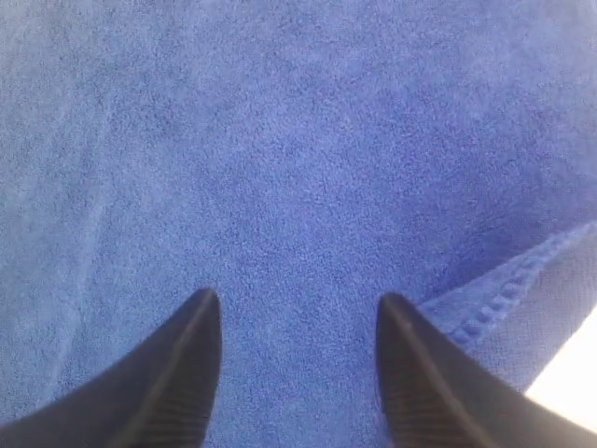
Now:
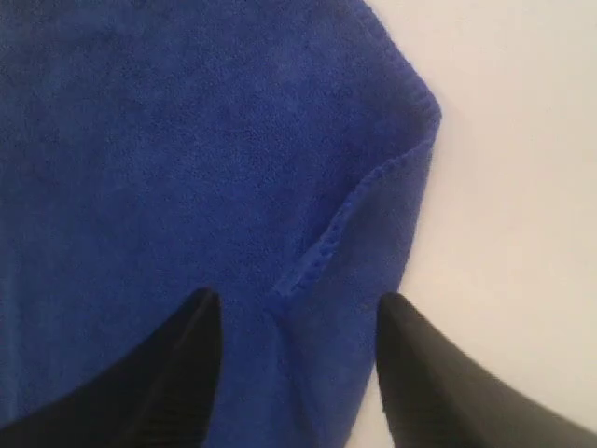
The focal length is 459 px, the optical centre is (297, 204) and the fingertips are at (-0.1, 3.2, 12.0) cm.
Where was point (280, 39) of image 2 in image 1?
[487, 27]
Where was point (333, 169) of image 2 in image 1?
[511, 200]
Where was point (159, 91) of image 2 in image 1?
[316, 55]
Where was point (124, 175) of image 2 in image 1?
[250, 138]
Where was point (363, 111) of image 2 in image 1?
[572, 142]
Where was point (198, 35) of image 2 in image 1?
[382, 0]
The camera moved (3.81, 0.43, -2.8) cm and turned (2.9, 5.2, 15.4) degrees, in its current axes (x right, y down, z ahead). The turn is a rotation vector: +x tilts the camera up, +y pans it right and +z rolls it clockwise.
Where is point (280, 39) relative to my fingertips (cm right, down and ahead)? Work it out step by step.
Match in image 1: (487, 27)
Lens distortion: small
Without the rotation = (487, 27) rotated by (-2.9, -5.2, -15.4) degrees = (390, 21)
Disparity in x = 390 - 280 = 110 px
Pixels from centre = 390 - 297 = 93 px
Depth = (focal length * move right - pixels from centre * move ahead) / disparity = (459 * 3.81 - 93 * (-2.8)) / 110 = (1748.79 - (-260.4)) / 110 = 2009.19 / 110 = 18.3 cm
Right of the camera = (x - centre x) * depth / focal length = (280 - 297) * 18.3 / 459 = -0.7 cm
Down from the camera = (y - centre y) * depth / focal length = (39 - 204) * 18.3 / 459 = -6.6 cm
From the fingertips = (right, down, depth) - fingertips = (-0.7, -6.6, 18.3) - (-0.1, 3.2, 12.0) = (-0.6, -9.8, 6.3) cm
Between the fingers? no
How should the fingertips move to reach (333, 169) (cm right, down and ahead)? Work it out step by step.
Match in image 1: (511, 200)
Lens distortion: small
Without the rotation = (511, 200) rotated by (-2.9, -5.2, -15.4) degrees = (457, 174)
Disparity in x = 457 - 333 = 124 px
Pixels from centre = 457 - 297 = 160 px
Depth = (focal length * move right - pixels from centre * move ahead) / disparity = (459 * 3.81 - 160 * (-2.8)) / 124 = (1748.79 - (-448)) / 124 = 2196.79 / 124 = 17.7 cm
Right of the camera = (x - centre x) * depth / focal length = (333 - 297) * 17.7 / 459 = 1.4 cm
Down from the camera = (y - centre y) * depth / focal length = (169 - 204) * 17.7 / 459 = -1.3 cm
From the fingertips = (right, down, depth) - fingertips = (1.4, -1.3, 17.7) - (-0.1, 3.2, 12.0) = (1.5, -4.5, 5.7) cm
Between the fingers? no
